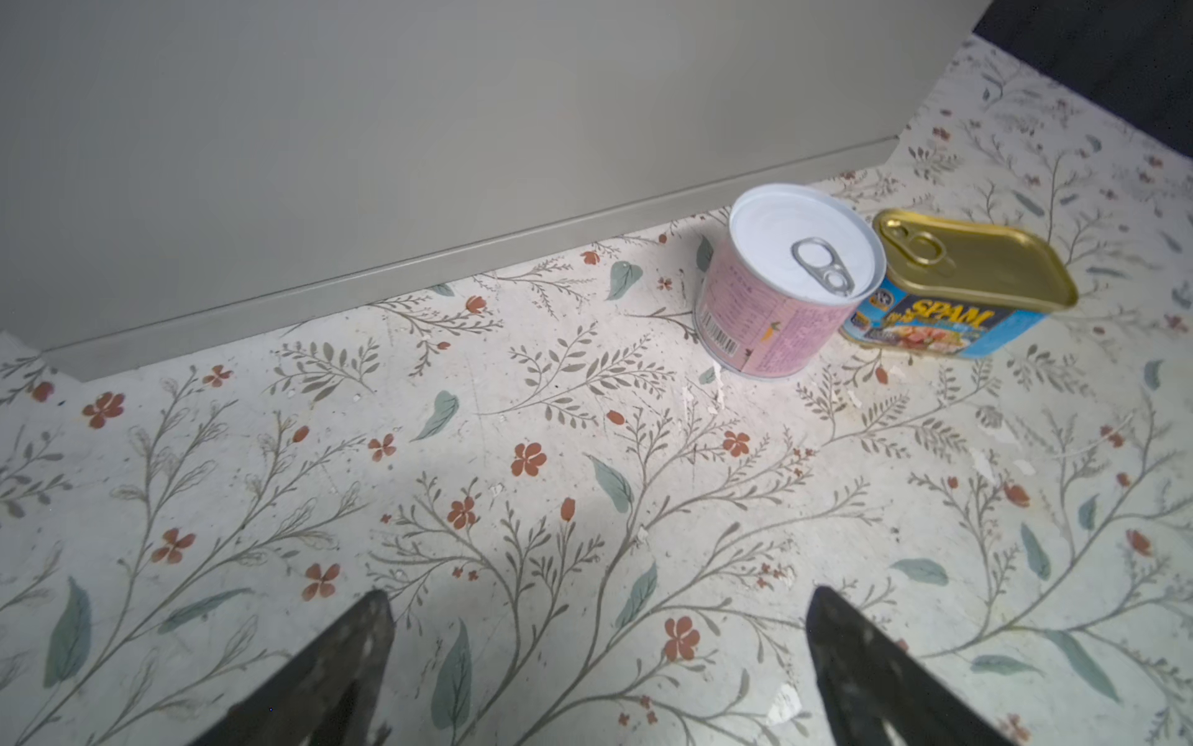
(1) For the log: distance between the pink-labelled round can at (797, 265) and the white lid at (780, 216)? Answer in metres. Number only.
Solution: 0.031
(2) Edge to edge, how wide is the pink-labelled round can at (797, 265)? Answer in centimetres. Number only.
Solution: 6.6
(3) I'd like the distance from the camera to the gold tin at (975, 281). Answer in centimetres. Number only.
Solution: 21.5
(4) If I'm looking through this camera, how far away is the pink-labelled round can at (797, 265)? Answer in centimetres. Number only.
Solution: 19.2
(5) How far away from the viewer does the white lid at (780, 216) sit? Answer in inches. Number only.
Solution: 8.2
